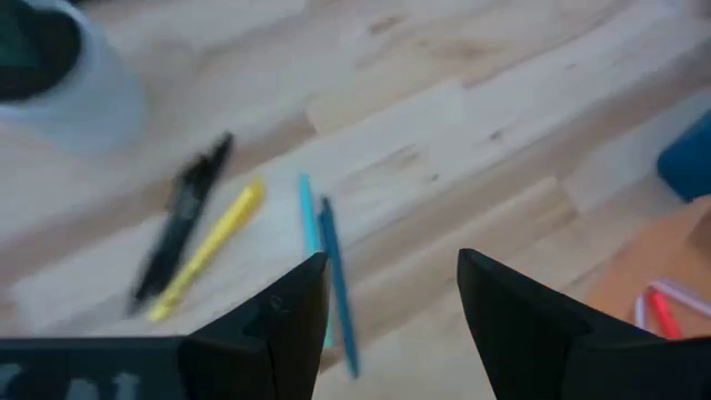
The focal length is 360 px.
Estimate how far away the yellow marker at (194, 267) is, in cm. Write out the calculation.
Actual span ≈ 13.6 cm
Opposite edges: (152, 320), (262, 184)
Span in pixels = sqrt((262 - 152)^2 + (320 - 184)^2) = 175 px
Depth = focal length * actual span / span in pixels = 360 * 13.6 / 175 = 28.0 cm
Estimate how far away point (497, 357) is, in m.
0.083
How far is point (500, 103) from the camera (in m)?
0.351
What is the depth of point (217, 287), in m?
0.290
